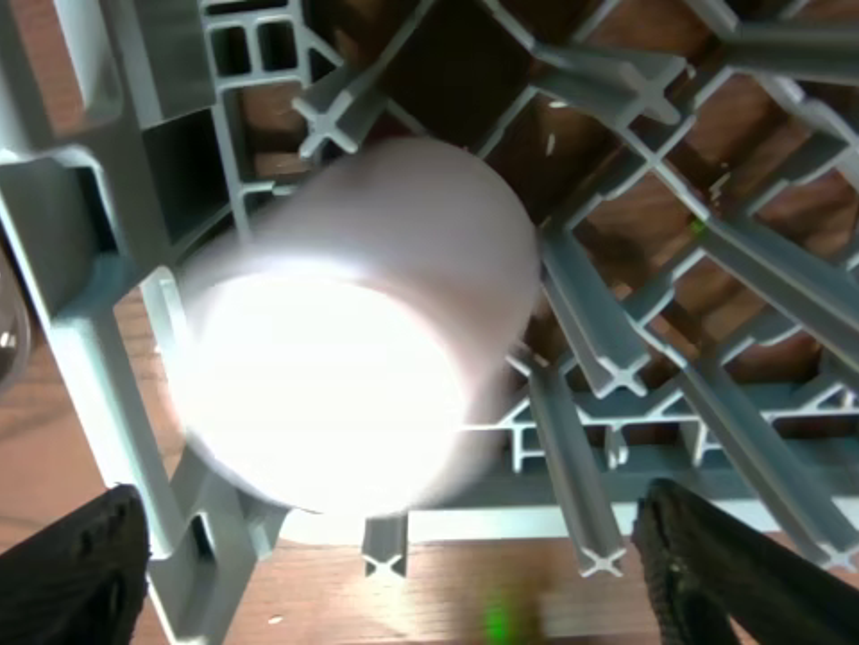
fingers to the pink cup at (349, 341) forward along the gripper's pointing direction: 2.4 cm
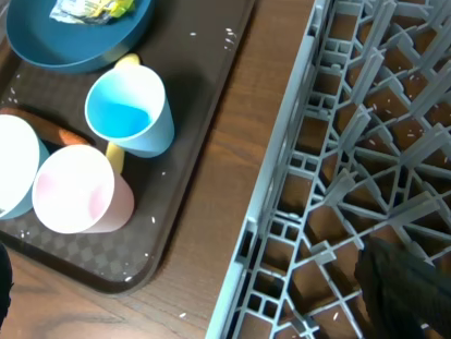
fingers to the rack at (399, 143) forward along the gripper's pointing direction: 23.1 cm
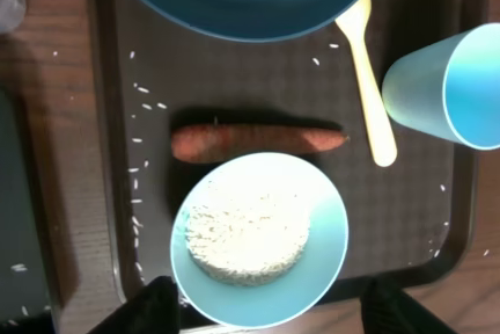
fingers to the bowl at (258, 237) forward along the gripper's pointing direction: 15.8 cm
